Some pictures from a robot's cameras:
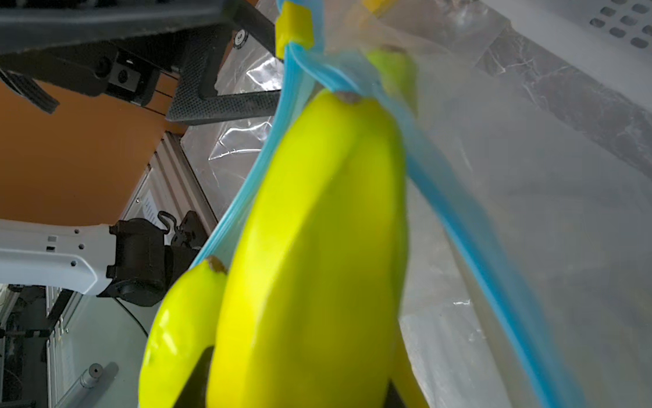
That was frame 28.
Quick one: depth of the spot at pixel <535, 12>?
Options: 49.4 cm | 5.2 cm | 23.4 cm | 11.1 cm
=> 23.4 cm
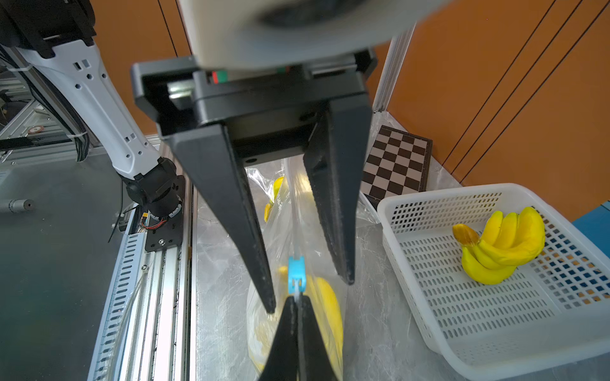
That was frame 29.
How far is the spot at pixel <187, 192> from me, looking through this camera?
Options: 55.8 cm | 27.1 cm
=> 55.8 cm
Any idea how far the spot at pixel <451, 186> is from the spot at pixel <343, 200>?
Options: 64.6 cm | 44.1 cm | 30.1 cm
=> 64.6 cm
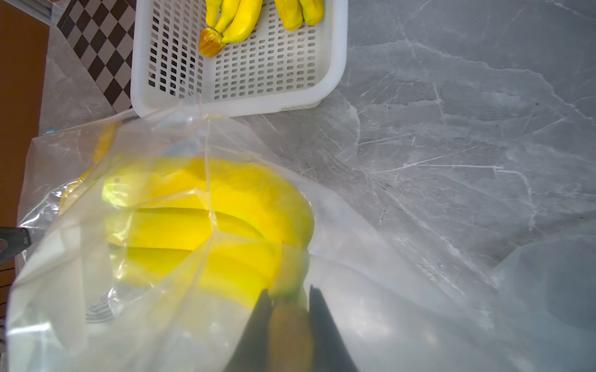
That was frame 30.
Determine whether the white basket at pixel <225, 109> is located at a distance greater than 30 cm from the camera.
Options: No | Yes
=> No
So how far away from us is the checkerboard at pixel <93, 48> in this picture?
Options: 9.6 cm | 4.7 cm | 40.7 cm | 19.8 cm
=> 40.7 cm
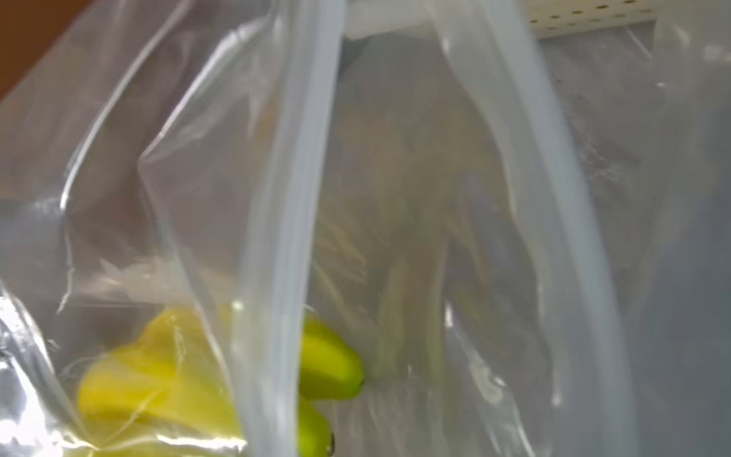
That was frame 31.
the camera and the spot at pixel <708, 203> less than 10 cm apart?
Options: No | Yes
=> No
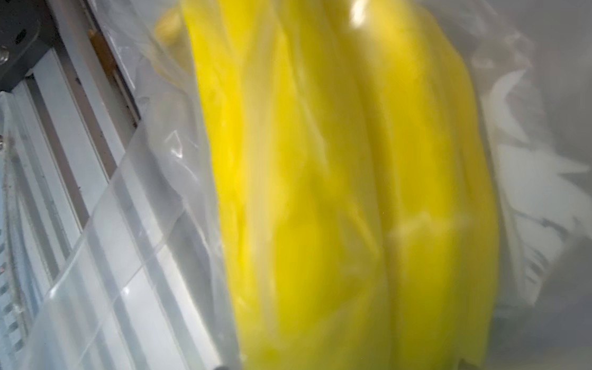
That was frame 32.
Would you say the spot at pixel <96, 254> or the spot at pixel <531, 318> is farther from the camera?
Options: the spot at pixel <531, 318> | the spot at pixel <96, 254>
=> the spot at pixel <96, 254>
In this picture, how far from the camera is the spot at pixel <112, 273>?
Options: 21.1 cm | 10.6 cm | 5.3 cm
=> 21.1 cm
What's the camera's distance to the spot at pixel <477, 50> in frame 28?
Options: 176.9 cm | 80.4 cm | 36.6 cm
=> 36.6 cm
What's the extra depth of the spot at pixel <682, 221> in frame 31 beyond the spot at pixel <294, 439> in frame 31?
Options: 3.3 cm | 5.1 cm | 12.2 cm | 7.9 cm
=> 12.2 cm
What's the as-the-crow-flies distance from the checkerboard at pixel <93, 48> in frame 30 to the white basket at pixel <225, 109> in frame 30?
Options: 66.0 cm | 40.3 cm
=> 40.3 cm
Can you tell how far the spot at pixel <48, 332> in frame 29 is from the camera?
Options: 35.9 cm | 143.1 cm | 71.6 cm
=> 35.9 cm
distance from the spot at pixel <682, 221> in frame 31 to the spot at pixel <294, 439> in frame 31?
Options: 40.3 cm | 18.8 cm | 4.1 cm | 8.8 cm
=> 18.8 cm
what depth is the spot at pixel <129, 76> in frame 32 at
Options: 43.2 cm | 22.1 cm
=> 22.1 cm
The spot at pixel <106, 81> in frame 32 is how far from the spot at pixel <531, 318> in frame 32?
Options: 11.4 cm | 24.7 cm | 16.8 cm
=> 24.7 cm
